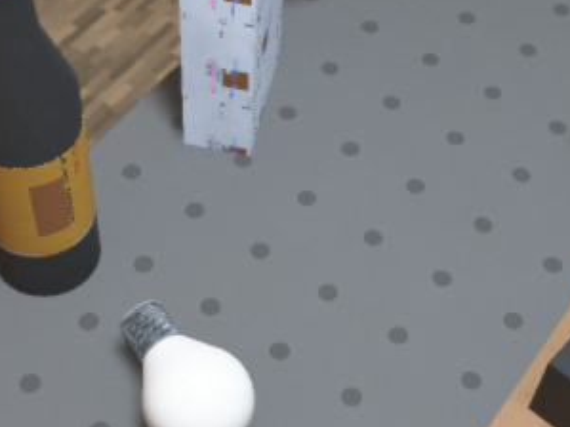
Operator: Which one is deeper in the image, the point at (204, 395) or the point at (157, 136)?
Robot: The point at (157, 136)
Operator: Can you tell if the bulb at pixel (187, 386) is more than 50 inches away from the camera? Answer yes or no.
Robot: No
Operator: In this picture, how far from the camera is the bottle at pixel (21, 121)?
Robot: 22.6 inches
